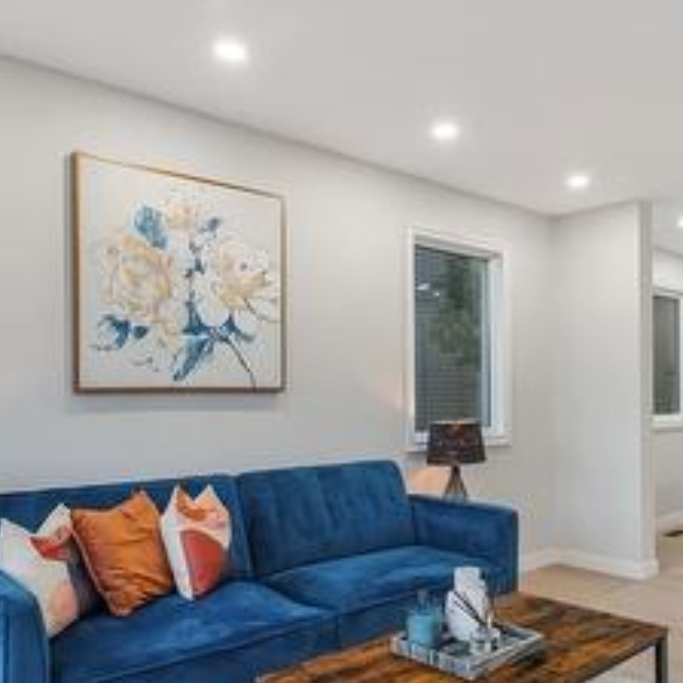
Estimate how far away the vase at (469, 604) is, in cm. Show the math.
Edge pixels: (465, 566), (471, 642)
Real span ≈ 23.4 cm
Apparent span = √((471 − 465)² + (642 − 566)²) = 76 px
Focal length ≈ 720 px
Depth = focal length × real span / apparent span = 720 × 23.4 / 76 = 221.7 cm
